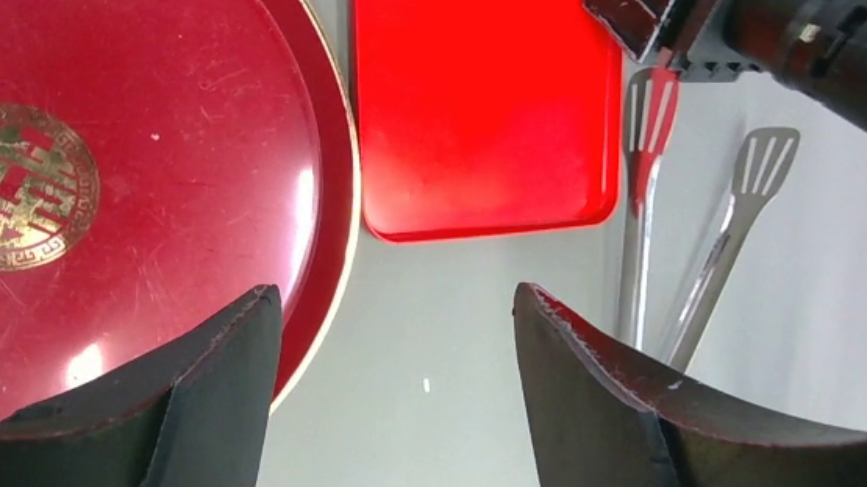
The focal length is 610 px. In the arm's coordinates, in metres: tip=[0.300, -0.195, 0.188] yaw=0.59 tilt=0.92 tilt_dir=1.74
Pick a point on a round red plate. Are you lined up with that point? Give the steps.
Round red plate: pixel (119, 125)
Where the gripper would land if lowered straight down: (237, 242)
Offset right in the picture ≈ -0.053 m
Offset up in the picture ≈ 0.056 m
Picture right, in the arm's axes = (cos(yaw), sin(yaw)) = (cos(0.59), sin(0.59)) = (0.831, 0.556)
Picture up, in the arm's axes = (-sin(yaw), cos(yaw)) = (-0.556, 0.831)
Move = offset right * picture right + offset up * picture up = -0.053 * (0.831, 0.556) + 0.056 * (-0.556, 0.831) = (-0.075, 0.017) m
Goal = tip + move = (0.300, -0.195) + (-0.075, 0.017) = (0.225, -0.178) m
Length of the move = sqrt((-0.075)^2 + 0.017^2) = 0.077 m
Lined up (within 0.02 m)? 0.077 >= 0.02, so no
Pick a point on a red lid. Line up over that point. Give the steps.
Red lid: pixel (489, 75)
Where the gripper would land if lowered straight down: (237, 242)
Offset right in the picture ≈ 0.150 m
Offset up in the picture ≈ 0.092 m
Picture right, in the arm's axes = (cos(yaw), sin(yaw)) = (cos(0.59), sin(0.59)) = (0.831, 0.556)
Picture up, in the arm's axes = (-sin(yaw), cos(yaw)) = (-0.556, 0.831)
Move = offset right * picture right + offset up * picture up = 0.150 * (0.831, 0.556) + 0.092 * (-0.556, 0.831) = (0.073, 0.160) m
Goal = tip + move = (0.300, -0.195) + (0.073, 0.160) = (0.373, -0.035) m
Length of the move = sqrt(0.073^2 + 0.160^2) = 0.176 m
Lined up before moving (within 0.02 m)? 0.176 >= 0.02, so no
